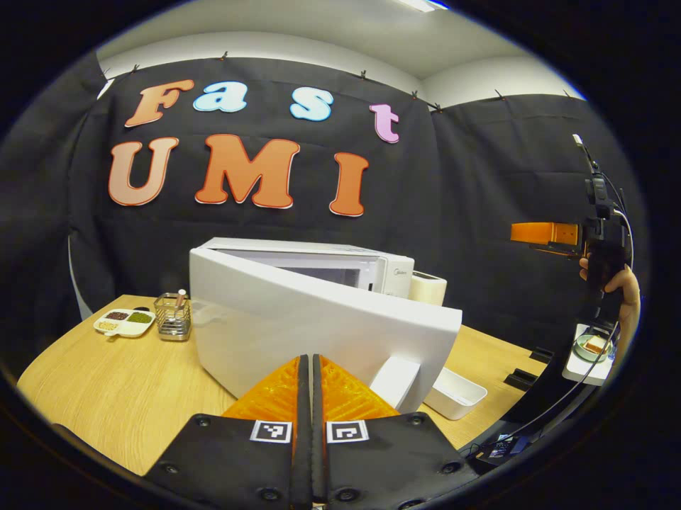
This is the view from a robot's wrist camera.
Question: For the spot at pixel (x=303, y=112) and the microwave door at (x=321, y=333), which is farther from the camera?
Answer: The spot at pixel (x=303, y=112).

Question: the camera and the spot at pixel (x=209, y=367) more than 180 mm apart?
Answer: Yes.

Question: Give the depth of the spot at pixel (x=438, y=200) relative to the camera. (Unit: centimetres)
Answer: 109.7 cm.

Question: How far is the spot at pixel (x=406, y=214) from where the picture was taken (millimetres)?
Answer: 1046 mm.

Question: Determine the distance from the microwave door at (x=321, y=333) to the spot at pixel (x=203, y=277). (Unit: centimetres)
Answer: 18.9 cm.

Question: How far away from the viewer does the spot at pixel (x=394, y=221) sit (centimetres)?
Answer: 102.6 cm.

